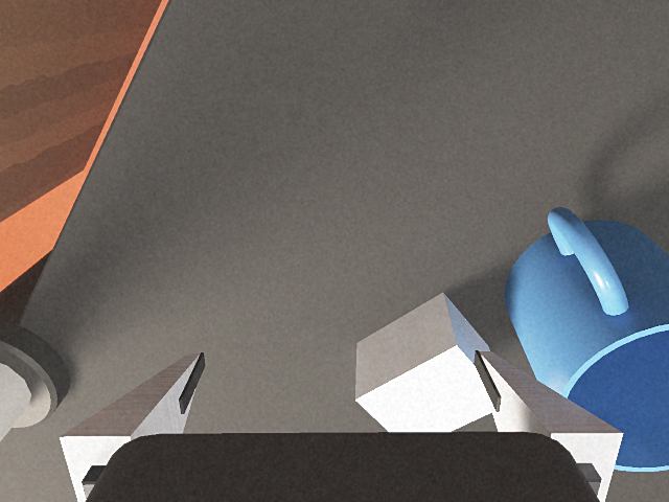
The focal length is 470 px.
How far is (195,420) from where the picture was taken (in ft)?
1.196

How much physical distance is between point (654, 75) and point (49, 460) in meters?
0.510

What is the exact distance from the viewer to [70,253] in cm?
29.6

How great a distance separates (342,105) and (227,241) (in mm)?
107

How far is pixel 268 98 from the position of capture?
0.792ft

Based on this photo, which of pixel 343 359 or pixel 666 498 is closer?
pixel 343 359

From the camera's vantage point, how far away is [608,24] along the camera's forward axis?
0.216 metres

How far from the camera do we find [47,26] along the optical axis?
2.061ft

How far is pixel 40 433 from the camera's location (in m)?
0.383

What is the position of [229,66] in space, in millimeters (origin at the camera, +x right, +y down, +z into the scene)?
(-53, -93, 235)

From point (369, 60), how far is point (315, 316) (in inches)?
6.33

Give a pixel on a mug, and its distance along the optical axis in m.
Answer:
(593, 328), 0.202 m

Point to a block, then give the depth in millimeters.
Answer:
(422, 371), 259 millimeters

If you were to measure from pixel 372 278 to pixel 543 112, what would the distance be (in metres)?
0.132

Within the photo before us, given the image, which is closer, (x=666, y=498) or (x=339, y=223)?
(x=339, y=223)

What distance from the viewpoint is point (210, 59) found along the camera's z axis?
23.4 cm

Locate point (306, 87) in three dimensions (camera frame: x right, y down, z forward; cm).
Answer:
(-1.4, -8.3, 23.7)

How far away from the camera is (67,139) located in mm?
920

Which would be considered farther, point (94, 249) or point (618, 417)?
point (94, 249)
